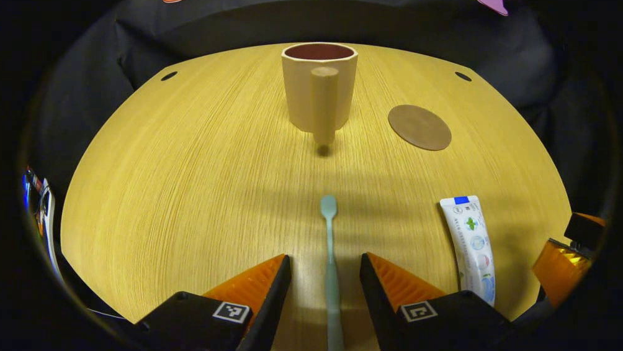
I need the actual distance from the spot at pixel 347,148 to the spot at pixel 486,151, not the on-screen one. (in cm) Number only.
Answer:
21.6
Report the point-to-point distance between the spot at pixel 278,75 and the spot at pixel 341,174. (in cm) Number only.
Answer:
25.8
Which is nearer in depth, the spot at pixel 486,151 or the spot at pixel 169,240?
Answer:
spot at pixel 169,240
How much distance separates the camera from the spot at pixel 278,75, in cm? Number only.
Answer:
31.7
In the actual world, the spot at pixel 169,240 is how far from the spot at pixel 324,230, in cm? Number only.
Answer:
15.9
